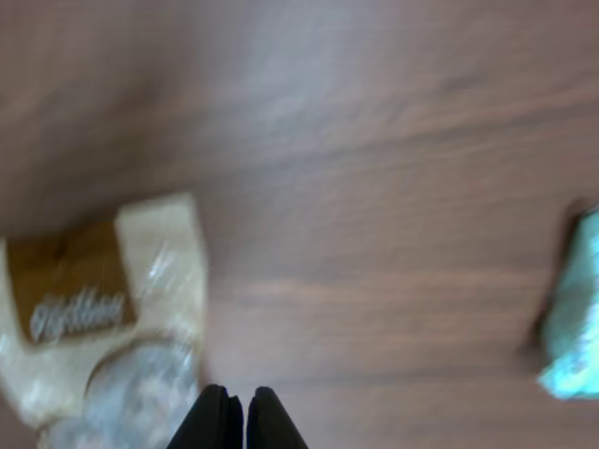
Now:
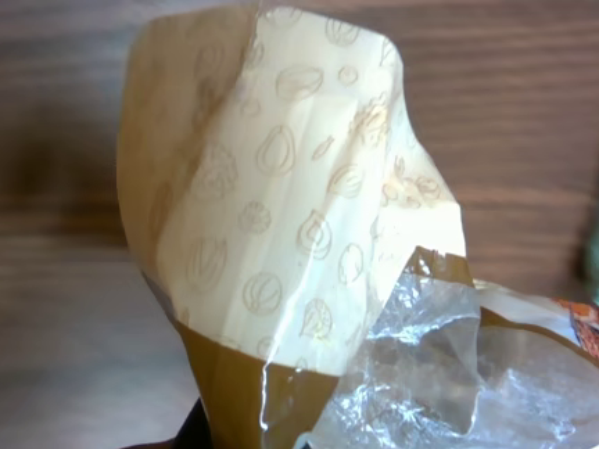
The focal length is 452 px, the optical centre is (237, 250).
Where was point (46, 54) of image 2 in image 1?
[76, 218]
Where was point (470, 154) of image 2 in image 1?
[399, 252]
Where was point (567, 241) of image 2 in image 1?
[518, 316]
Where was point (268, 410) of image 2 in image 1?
moved
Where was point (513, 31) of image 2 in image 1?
[431, 156]
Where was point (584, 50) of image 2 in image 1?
[512, 160]
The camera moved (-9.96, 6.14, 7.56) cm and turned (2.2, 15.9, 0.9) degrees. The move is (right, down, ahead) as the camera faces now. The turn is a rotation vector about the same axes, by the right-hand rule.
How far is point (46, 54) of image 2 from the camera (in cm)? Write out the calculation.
In image 1: (76, 218)
Lens distortion: small
Corrected for the turn = (76, 218) rotated by (-2.2, -15.9, -0.9) degrees = (-85, 236)
Disparity in y = 236 - 54 = 182 px
Pixels from centre = 236 - 250 = -14 px
Depth = (focal length * move down - pixels from centre * move ahead) / disparity = (452 * 6.14 - (-14) * 7.56) / 182 = (2775.28 - (-105.84)) / 182 = 2881.12 / 182 = 15.8 cm
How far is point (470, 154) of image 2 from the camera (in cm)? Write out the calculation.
In image 1: (399, 252)
Lens distortion: small
Corrected for the turn = (399, 252) rotated by (-2.2, -15.9, -0.9) degrees = (267, 267)
Disparity in x = 267 - 470 = -203 px
Pixels from centre = 267 - 237 = 30 px
Depth = (focal length * move right - pixels from centre * move ahead) / disparity = (452 * (-9.96) - 30 * 7.56) / (-203) = (-4501.92 - 226.8) / (-203) = -4728.72 / (-203) = 23.3 cm
